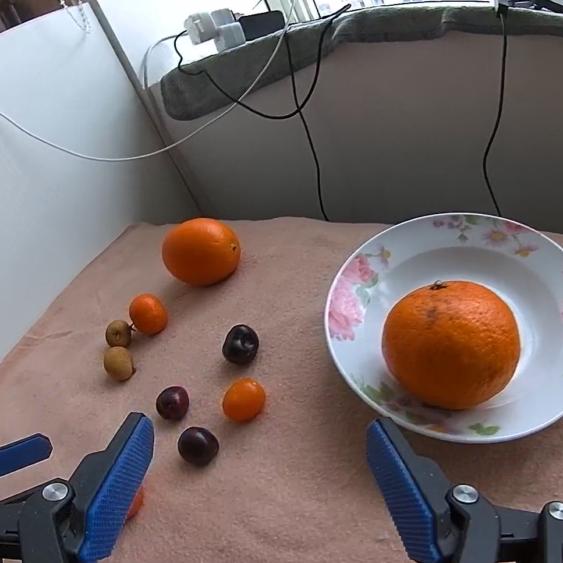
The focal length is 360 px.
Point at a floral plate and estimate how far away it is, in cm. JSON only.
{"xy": [550, 294], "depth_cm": 17.2}
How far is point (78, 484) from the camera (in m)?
0.076
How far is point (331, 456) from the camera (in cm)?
18.7
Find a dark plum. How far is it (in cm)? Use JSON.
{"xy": [197, 444], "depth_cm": 20.4}
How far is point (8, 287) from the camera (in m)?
0.379
